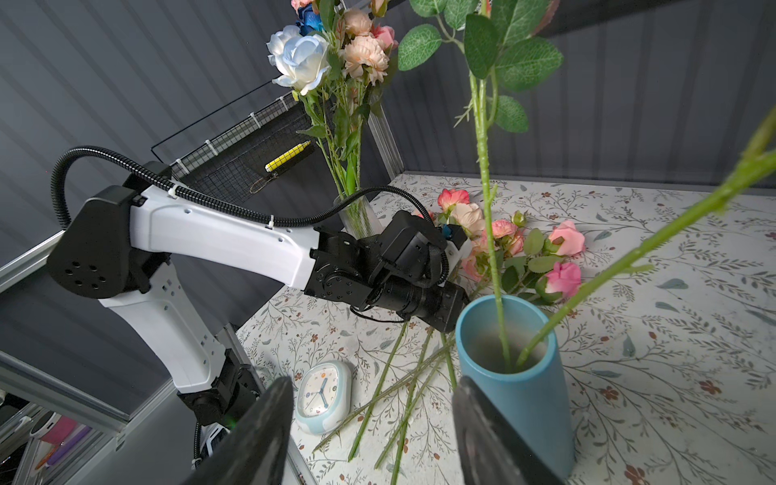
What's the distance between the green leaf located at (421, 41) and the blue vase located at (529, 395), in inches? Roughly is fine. 10 inches
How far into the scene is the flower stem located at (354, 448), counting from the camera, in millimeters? 395 millimeters
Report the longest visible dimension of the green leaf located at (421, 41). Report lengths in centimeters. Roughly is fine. 4 centimeters
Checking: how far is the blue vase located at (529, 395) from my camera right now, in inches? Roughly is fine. 7 inches
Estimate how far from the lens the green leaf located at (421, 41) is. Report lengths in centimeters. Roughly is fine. 21 centimeters
